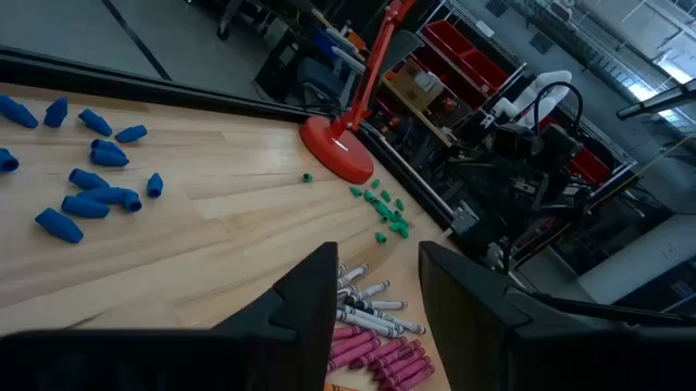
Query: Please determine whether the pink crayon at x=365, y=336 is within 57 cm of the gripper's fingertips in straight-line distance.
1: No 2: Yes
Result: 2: Yes
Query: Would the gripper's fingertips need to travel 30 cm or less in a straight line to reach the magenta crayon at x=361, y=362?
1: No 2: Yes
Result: 2: Yes
